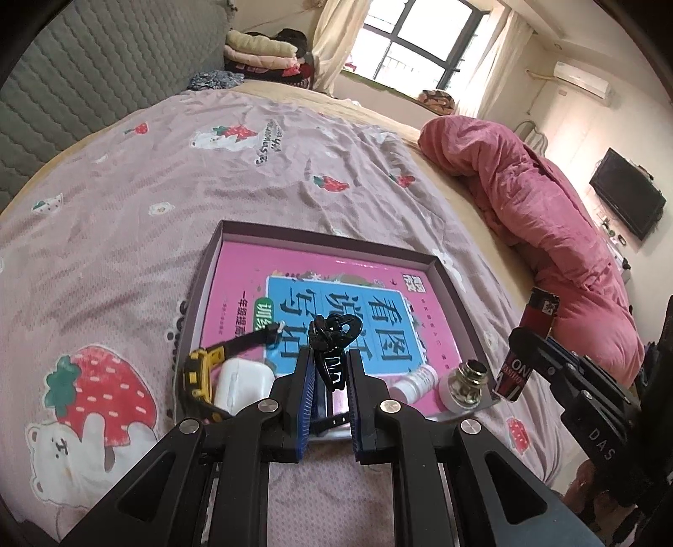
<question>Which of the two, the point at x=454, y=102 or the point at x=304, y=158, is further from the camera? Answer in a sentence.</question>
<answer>Comparing how far the point at x=454, y=102 and the point at x=304, y=158 are from the camera, the farther is the point at x=454, y=102.</answer>
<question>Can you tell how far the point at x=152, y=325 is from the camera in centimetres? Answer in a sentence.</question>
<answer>From where the picture was taken, the point at x=152, y=325 is about 19.6 centimeters away.</answer>
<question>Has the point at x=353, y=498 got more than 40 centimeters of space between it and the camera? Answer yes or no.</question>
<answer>no</answer>
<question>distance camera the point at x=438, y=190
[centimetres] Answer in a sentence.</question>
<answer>Seen from the camera, the point at x=438, y=190 lies at a depth of 71.0 centimeters.</answer>
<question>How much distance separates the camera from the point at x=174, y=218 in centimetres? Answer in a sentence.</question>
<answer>The range from the camera to the point at x=174, y=218 is 28.3 centimeters.</answer>
